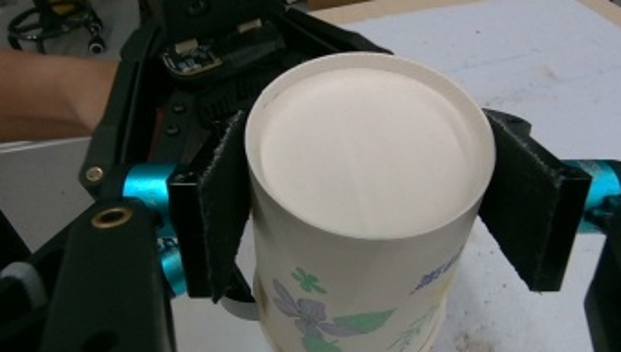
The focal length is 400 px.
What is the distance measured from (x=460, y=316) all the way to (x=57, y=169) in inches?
54.30

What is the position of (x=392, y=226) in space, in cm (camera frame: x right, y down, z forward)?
(1.6, 1.0, 7.6)

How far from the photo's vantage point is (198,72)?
0.498ft

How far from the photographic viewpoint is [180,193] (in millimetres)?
72

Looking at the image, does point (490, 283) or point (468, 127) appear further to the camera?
point (490, 283)

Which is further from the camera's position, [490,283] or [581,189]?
[490,283]

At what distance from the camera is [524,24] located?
45.2 cm

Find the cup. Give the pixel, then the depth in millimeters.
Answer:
(363, 197), 80 millimeters

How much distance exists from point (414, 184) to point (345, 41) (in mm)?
102

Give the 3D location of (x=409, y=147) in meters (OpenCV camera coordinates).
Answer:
(0.021, -0.006, 0.085)

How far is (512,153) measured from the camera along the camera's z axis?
0.274 feet

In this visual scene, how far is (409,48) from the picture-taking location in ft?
1.430

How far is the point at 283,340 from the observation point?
12.1 centimetres

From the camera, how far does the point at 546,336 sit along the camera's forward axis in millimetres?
224

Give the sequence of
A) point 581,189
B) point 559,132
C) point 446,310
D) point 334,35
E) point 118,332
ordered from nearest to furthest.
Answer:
point 118,332, point 581,189, point 334,35, point 446,310, point 559,132

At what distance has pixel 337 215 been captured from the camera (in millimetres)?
78

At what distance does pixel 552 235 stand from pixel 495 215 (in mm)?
18

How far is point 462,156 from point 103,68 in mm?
237
